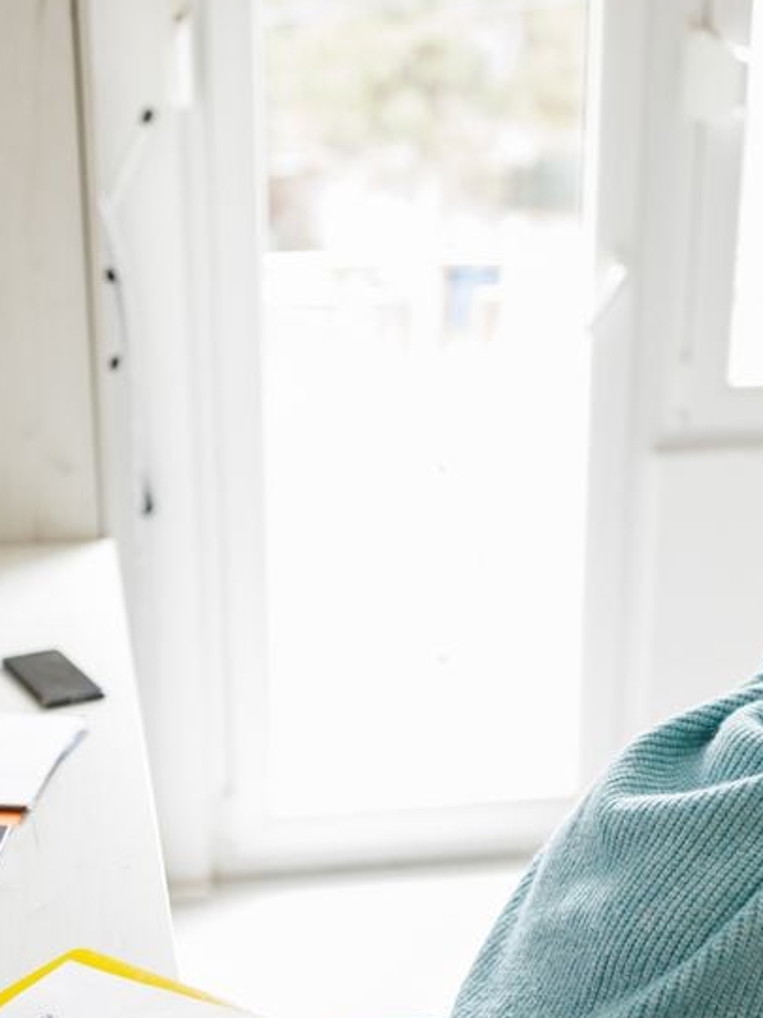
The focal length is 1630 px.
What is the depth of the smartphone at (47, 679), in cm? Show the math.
Edge pixels: (2, 660), (105, 694)
True size parallel to the image plane: about 12.0 cm
Size in pixels = sqrt((105 - 2)^2 + (694 - 660)^2) = 108 px
Depth = focal length * true size / size in pixels = 1630 * 12.0 / 108 = 181.1 cm
